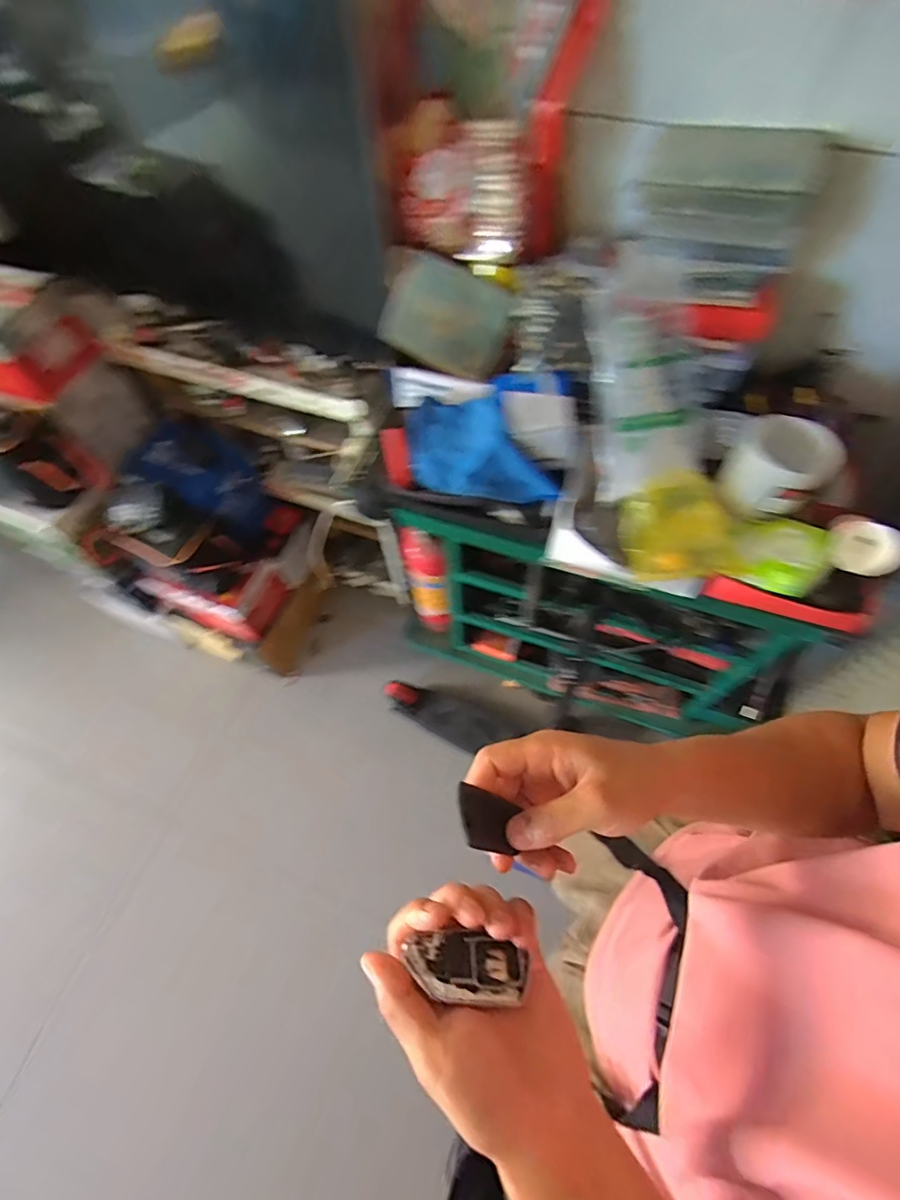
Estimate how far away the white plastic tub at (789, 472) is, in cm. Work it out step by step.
Edge pixels: (720, 465), (844, 464)
Physical size ≈ 18.2 cm
Apparent size = √((844 − 720)² + (465 − 464)²) = 124 px
Focal length ≈ 520 px
Depth = focal length × physical size / apparent size = 520 × 18.2 / 124 = 76.3 cm
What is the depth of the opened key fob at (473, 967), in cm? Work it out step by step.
Edge pixels: (401, 958), (529, 967)
Physical size ≈ 7.4 cm
Apparent size = √((529 − 401)² + (967 − 958)²) = 128 px
Depth = focal length × physical size / apparent size = 520 × 7.4 / 128 = 30.1 cm
